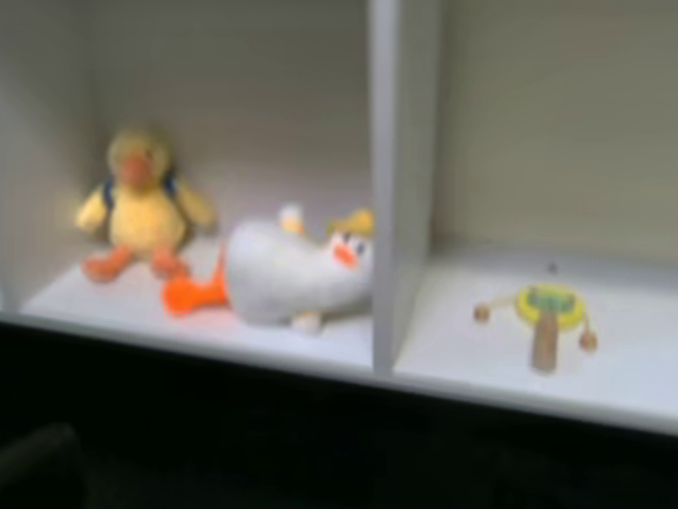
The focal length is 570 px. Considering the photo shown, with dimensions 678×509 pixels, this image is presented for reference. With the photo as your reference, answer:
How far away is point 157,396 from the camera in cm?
51.0

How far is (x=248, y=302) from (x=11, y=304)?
0.207m

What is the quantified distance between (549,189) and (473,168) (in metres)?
0.069

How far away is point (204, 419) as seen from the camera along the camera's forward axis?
0.483m

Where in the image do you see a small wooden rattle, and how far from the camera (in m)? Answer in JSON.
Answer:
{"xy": [549, 318], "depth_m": 0.420}

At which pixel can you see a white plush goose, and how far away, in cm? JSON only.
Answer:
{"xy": [291, 271], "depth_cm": 40.8}

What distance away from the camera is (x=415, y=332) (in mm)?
425

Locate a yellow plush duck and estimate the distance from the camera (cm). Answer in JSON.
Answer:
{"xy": [142, 201], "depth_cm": 50.8}

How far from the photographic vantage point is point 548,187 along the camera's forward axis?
0.496 meters

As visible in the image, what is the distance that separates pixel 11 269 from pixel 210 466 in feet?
0.740

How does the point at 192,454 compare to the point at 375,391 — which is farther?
the point at 375,391

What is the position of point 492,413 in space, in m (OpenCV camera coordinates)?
(0.126, 0.131, 0.461)

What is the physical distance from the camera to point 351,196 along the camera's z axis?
0.503 meters

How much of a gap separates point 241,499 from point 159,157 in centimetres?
29.4

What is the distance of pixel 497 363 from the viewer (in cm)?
38.9

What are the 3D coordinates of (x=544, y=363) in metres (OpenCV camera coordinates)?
(0.140, 0.074, 0.383)

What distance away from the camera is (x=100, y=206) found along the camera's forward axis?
51.9cm

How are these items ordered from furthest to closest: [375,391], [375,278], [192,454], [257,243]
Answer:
[375,391] → [192,454] → [257,243] → [375,278]

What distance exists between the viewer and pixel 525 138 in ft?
1.571
